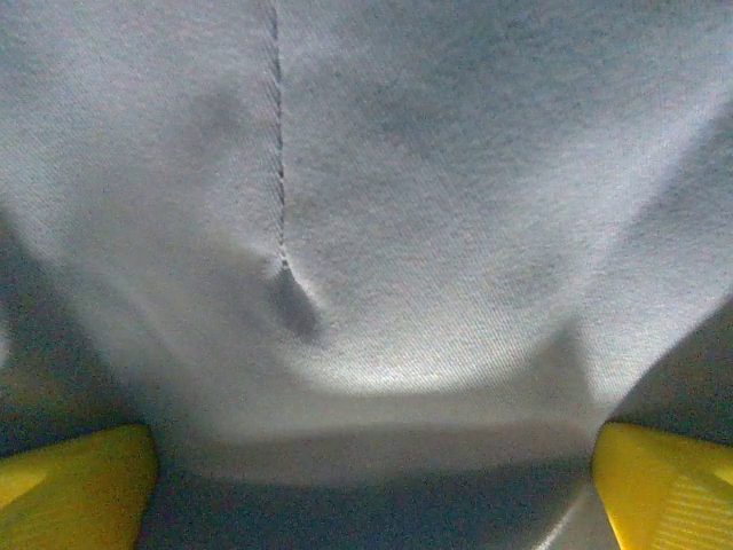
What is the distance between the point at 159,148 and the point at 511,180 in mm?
59

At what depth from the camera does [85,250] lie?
82 millimetres

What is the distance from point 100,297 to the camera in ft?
0.28

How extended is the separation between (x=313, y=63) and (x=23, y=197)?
5.7 centimetres

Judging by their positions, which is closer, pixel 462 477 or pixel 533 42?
pixel 533 42

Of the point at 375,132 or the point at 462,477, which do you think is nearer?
the point at 375,132

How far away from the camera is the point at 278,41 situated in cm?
7.0

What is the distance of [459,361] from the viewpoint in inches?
3.36

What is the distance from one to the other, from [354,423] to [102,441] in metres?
0.05

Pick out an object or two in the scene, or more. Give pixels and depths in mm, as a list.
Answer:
- grey skirt (377, 229): 79 mm

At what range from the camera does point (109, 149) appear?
0.07 meters

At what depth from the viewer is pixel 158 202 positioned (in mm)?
78

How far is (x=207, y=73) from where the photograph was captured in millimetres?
71

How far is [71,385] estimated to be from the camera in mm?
92

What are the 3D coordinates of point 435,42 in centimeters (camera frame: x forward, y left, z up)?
(6.8, -1.0, 3.6)

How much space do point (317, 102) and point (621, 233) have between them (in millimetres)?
56

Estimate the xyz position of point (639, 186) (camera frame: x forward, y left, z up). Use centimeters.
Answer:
(7.5, -4.6, 1.6)

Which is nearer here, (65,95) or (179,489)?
(65,95)
